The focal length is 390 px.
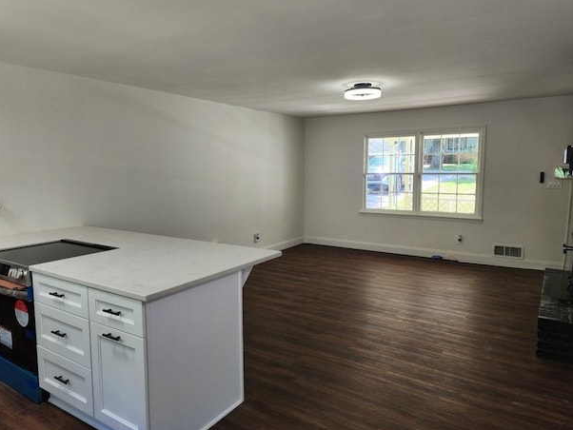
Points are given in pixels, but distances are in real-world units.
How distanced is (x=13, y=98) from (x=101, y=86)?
0.84 metres

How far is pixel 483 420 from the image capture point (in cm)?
221

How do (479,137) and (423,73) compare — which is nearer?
(423,73)

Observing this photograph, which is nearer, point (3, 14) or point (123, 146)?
point (3, 14)

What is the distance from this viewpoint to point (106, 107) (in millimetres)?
3964

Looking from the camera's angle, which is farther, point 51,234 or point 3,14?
point 51,234

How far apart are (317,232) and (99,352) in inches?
219

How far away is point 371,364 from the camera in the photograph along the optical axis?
2.84 meters

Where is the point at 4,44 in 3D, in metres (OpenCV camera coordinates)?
(-1.99, -1.21, 2.76)

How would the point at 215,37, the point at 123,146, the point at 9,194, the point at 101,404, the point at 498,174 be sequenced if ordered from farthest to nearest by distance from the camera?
the point at 498,174 > the point at 123,146 > the point at 9,194 > the point at 215,37 > the point at 101,404

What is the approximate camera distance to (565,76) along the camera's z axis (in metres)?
3.91

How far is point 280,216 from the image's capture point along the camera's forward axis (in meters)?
6.74

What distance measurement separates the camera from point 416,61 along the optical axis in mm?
3255

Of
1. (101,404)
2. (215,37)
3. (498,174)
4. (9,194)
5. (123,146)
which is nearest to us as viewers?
(101,404)

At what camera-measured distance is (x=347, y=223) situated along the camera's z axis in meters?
6.95

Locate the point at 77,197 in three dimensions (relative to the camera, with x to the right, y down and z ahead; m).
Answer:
(-2.00, -0.17, 3.76)

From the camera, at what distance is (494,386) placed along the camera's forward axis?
8.39ft

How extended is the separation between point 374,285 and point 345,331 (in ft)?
4.67

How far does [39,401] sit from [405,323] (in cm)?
283

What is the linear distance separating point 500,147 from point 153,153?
4665mm

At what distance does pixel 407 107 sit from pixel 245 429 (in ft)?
16.6

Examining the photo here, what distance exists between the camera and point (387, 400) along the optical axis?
2418 mm

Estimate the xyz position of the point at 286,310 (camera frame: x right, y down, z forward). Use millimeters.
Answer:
(-5, 942, 3883)
